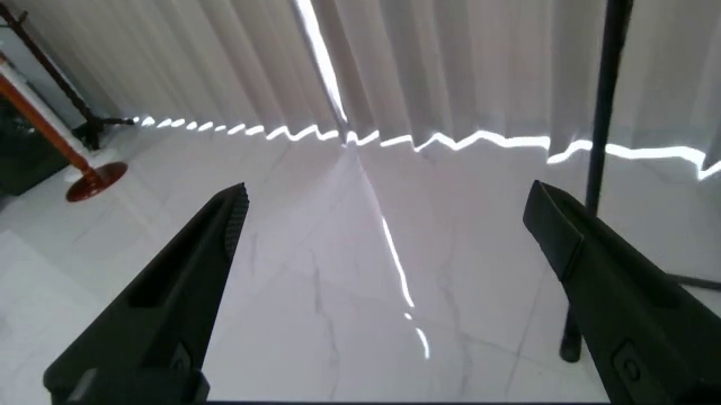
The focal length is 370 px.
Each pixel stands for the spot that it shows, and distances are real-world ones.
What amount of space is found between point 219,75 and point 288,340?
1.526m

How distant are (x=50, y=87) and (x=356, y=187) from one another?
2707 mm

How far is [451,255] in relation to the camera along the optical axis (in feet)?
3.646

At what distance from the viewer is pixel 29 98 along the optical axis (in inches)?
80.26

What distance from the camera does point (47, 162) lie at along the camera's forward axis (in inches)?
98.90

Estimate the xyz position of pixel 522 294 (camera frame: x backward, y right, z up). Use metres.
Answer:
(-0.955, 0.434, -0.236)

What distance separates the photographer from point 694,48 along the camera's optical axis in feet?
3.239

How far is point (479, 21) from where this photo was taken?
122.0cm

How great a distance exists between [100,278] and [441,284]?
1388 millimetres

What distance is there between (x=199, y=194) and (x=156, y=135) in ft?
3.664

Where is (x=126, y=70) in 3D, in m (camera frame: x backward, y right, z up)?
(-2.371, -1.499, 0.878)

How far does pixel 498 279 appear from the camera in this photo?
100.5cm

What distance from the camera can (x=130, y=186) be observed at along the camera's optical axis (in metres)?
2.102

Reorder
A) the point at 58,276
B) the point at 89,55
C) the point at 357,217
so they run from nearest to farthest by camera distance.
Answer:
1. the point at 357,217
2. the point at 58,276
3. the point at 89,55

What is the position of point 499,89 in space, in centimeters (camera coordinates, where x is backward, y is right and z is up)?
(-135.2, 53.1, 42.8)

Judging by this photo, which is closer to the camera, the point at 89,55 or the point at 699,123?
the point at 699,123

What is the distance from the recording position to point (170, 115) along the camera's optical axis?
2.547 m

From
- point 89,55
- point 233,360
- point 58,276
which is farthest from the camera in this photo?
point 89,55

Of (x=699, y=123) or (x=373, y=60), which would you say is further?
(x=373, y=60)

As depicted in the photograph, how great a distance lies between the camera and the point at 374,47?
141.2 centimetres

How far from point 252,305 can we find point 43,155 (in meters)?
2.329

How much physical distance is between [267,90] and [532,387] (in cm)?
168.6

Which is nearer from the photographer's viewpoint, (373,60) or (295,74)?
(373,60)
